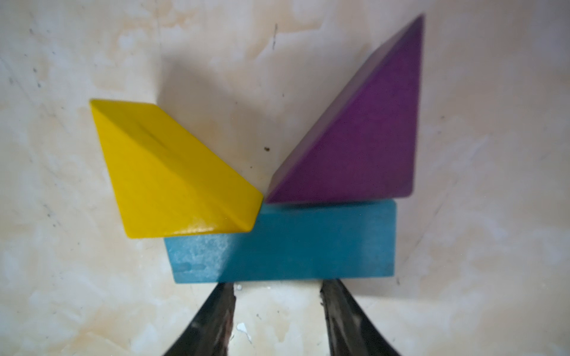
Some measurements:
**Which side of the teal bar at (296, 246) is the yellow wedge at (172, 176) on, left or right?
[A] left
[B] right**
[A]

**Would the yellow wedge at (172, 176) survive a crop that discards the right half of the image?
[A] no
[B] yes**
[B]

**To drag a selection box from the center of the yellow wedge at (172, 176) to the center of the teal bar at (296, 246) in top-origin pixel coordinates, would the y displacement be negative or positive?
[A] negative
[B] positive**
[B]

